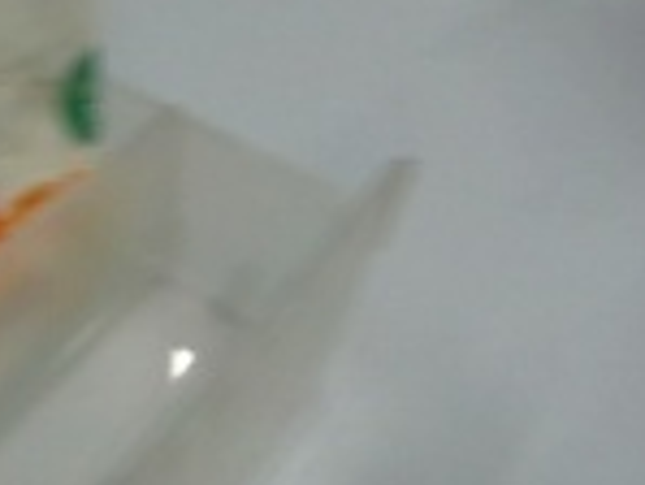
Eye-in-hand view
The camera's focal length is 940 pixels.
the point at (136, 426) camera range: 9.4 inches.
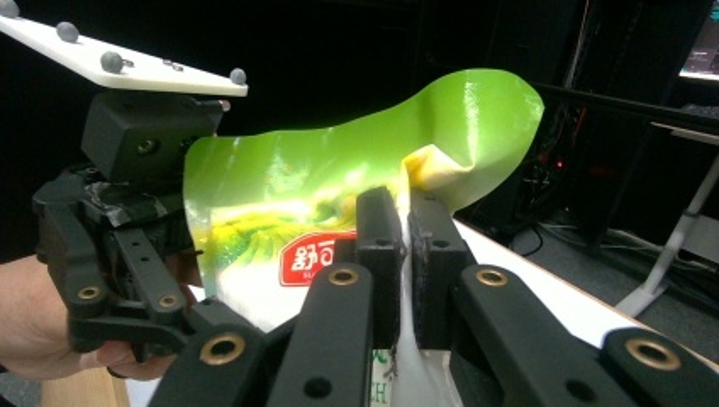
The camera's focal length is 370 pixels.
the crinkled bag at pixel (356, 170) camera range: 5.3 inches.
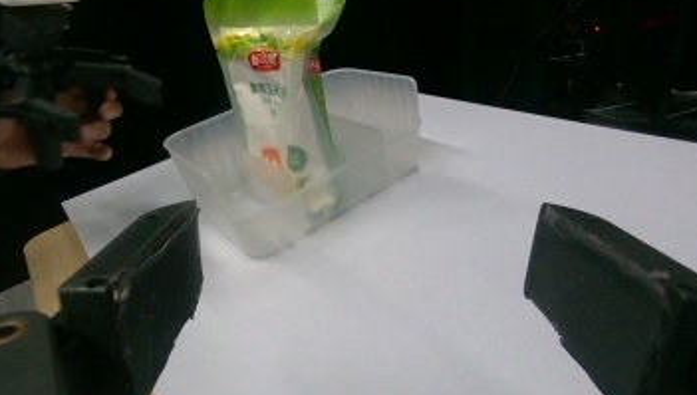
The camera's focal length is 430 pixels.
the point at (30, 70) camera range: 13.2 inches.
